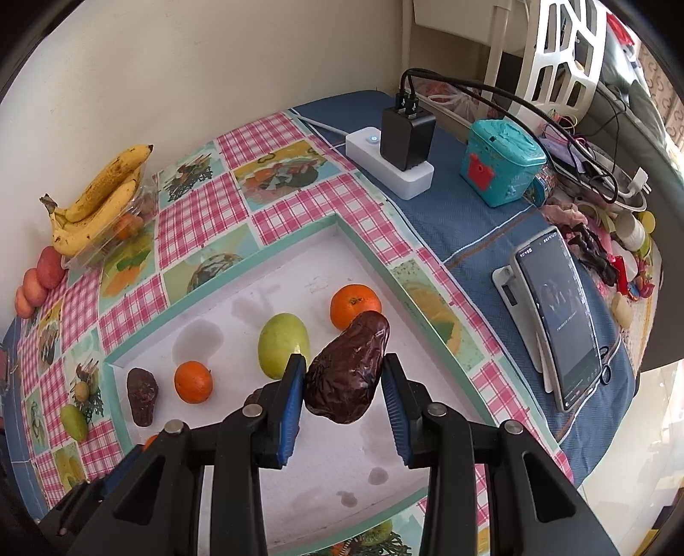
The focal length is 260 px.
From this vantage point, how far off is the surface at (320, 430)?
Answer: 18.2 cm
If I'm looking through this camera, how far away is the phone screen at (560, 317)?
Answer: 16.4 cm
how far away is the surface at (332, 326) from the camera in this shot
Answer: 21.7 cm
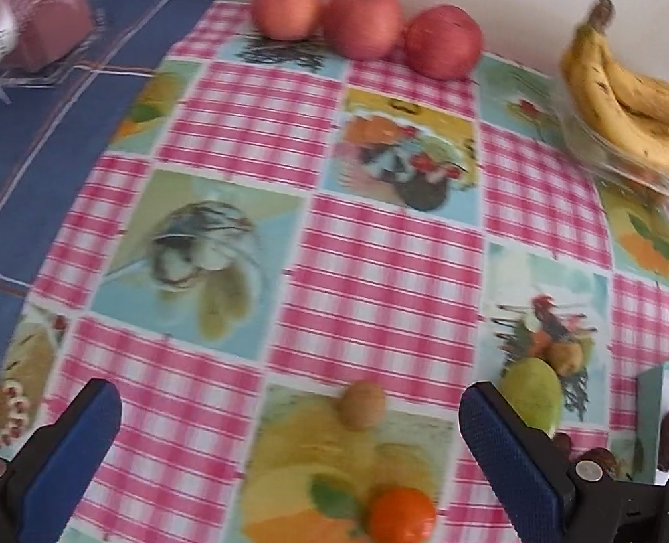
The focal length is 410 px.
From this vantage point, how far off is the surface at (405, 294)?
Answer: 25.5 cm
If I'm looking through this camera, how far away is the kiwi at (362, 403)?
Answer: 20.6 cm
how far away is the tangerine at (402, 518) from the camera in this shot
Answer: 17.4 cm
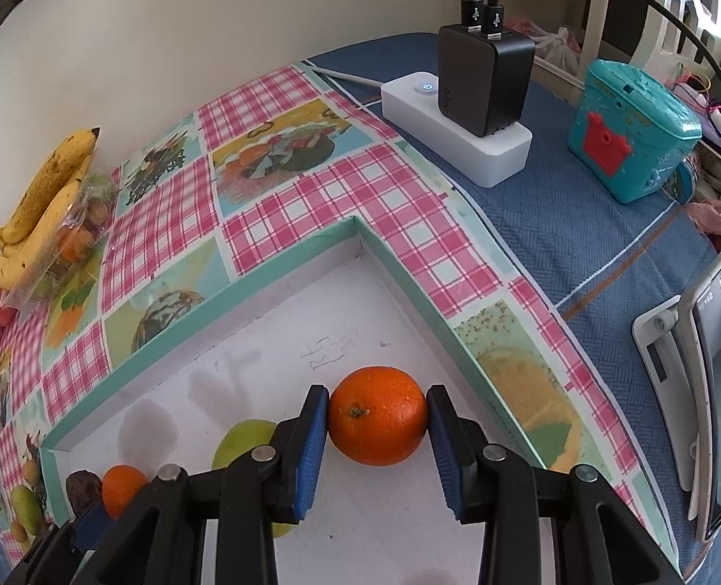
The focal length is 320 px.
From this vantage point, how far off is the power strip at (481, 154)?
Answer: 16.7 cm
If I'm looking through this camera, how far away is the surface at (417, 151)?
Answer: 19.0 cm
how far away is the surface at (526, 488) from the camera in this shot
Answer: 5.6 cm
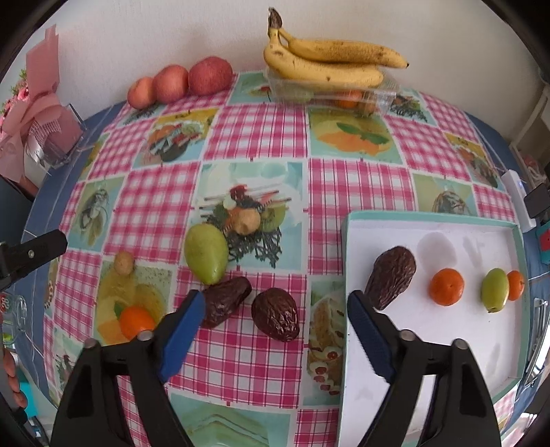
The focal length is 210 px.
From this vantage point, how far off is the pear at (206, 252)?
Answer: 15.9 cm
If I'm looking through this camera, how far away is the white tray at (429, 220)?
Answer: 16.8 cm
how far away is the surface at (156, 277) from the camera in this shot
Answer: 18.9 cm
